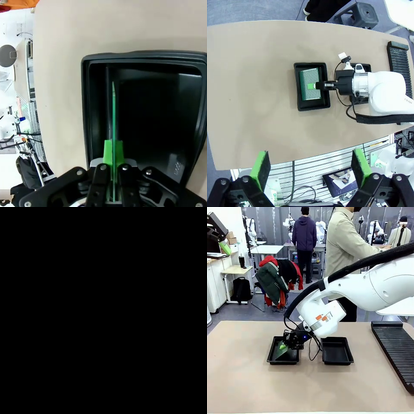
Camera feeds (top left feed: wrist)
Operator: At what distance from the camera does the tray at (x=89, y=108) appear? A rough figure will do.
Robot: 7in.
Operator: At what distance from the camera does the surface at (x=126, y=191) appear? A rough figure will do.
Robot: 3in.
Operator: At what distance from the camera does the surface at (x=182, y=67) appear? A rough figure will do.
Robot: 4in.
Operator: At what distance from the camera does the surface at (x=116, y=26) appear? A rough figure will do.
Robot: 6in.
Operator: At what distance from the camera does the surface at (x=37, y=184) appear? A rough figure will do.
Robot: 58in.
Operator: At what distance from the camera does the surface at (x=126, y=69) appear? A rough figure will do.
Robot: 6in.
